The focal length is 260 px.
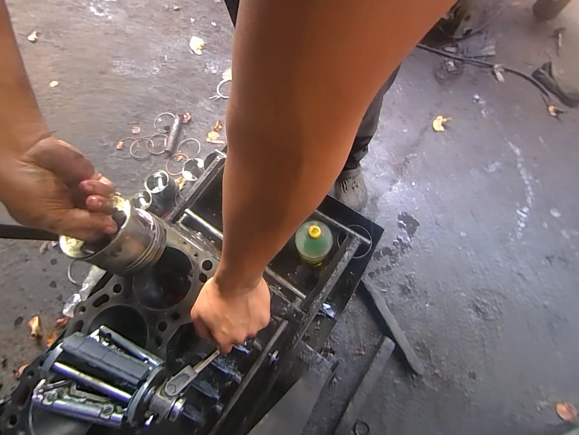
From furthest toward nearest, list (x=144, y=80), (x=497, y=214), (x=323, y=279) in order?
1. (x=144, y=80)
2. (x=497, y=214)
3. (x=323, y=279)

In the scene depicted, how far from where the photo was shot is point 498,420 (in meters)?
0.75

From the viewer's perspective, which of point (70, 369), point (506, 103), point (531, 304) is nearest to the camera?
point (70, 369)

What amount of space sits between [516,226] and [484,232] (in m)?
0.11

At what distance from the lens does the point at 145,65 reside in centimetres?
119.8

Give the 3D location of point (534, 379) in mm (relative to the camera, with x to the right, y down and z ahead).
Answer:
(734, 484, 778)

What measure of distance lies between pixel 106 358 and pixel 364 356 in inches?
28.92

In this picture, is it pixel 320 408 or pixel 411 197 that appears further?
pixel 411 197

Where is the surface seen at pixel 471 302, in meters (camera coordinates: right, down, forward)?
(0.589, 0.274, 0.839)

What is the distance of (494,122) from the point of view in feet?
3.31

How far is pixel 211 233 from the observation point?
2.465 ft

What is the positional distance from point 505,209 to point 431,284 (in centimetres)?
39.3

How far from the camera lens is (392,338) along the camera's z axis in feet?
2.63

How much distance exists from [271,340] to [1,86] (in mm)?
640

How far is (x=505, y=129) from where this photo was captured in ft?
3.31

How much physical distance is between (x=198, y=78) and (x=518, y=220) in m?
1.39

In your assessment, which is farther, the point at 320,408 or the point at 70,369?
the point at 320,408

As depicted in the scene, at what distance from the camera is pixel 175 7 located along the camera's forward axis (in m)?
1.29

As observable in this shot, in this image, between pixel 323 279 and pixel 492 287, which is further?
pixel 492 287

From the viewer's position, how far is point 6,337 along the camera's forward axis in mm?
898

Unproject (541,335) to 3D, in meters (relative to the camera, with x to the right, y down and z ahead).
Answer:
(0.784, 0.366, 0.808)

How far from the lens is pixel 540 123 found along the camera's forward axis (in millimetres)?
1006

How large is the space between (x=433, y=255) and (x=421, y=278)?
0.290 ft
